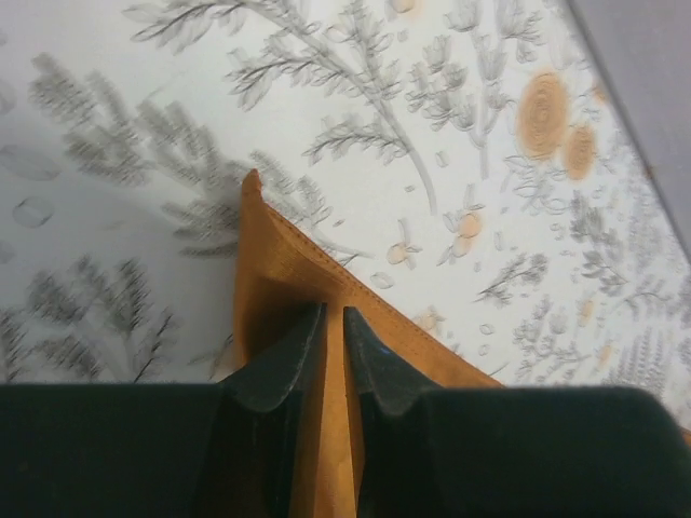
Operator: For my depth test, please say which of the point at x=546, y=162 and the point at x=221, y=89 is the farther object. Reply in plain English.
Robot: the point at x=546, y=162
Operator: How far is the point at x=606, y=289 from me, looking through this camera? Reply in plain English.
Robot: The point at x=606, y=289 sits about 27.8 centimeters away.
Operator: What distance is there between the point at x=137, y=38 and the point at x=449, y=420? Reply in plain English.
Robot: Just about 11.4 centimeters.
Operator: Is the camera more than 4 centimeters away from the point at x=137, y=38? Answer yes or no.
Robot: Yes.
